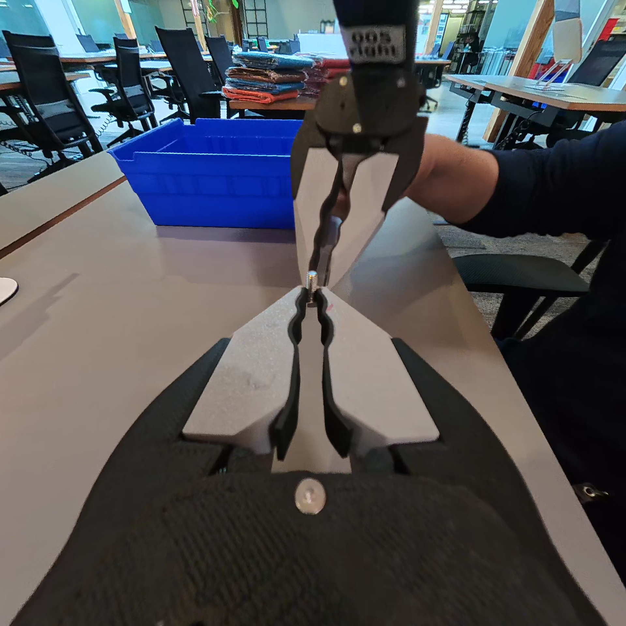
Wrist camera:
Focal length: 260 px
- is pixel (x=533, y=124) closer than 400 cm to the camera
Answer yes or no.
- yes
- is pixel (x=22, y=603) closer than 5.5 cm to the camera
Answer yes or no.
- no
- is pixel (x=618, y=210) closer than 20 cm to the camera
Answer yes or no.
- no
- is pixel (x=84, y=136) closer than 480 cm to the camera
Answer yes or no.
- yes
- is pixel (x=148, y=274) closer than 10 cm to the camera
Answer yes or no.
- no
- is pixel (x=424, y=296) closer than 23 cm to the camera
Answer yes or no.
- no
